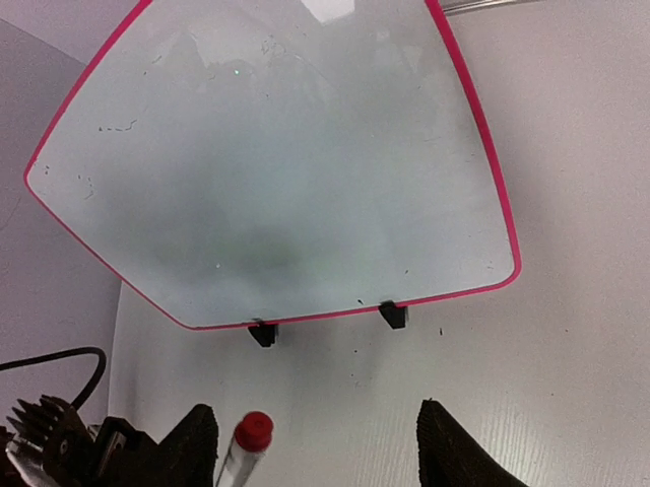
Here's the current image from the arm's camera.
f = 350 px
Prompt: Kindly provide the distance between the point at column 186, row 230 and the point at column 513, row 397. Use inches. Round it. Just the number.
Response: 12

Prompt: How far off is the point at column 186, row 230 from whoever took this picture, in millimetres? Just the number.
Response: 272

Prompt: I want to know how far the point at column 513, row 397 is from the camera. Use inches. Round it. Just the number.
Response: 10

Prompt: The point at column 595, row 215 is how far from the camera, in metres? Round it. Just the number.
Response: 0.24

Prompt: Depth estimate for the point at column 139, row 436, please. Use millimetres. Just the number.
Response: 192

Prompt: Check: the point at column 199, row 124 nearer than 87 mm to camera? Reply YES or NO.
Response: NO

